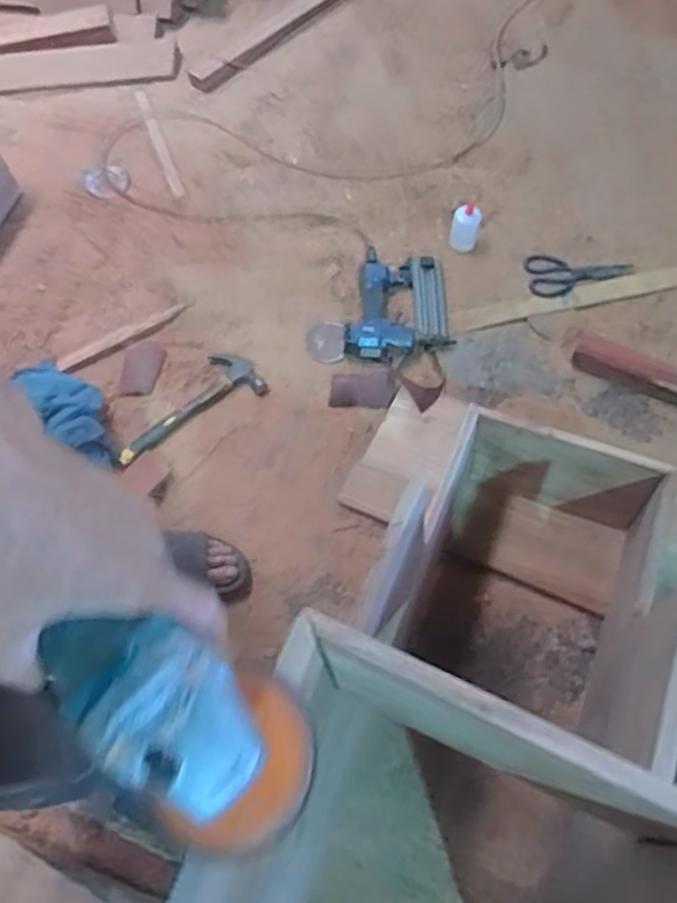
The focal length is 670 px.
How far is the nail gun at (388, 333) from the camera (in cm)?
138.5
